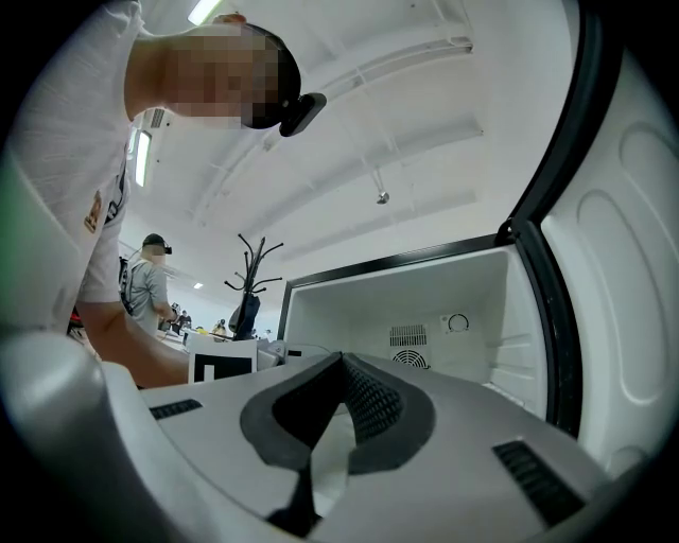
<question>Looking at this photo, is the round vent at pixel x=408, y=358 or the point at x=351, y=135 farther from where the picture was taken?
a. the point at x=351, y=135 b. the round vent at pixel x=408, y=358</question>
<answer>a.</answer>
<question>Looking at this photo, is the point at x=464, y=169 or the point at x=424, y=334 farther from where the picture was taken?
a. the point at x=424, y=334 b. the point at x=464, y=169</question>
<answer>b.</answer>
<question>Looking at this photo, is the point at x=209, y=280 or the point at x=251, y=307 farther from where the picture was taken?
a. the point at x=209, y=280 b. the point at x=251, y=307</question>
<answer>a.</answer>
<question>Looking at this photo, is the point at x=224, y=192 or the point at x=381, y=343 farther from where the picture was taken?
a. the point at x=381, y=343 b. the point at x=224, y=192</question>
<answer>b.</answer>
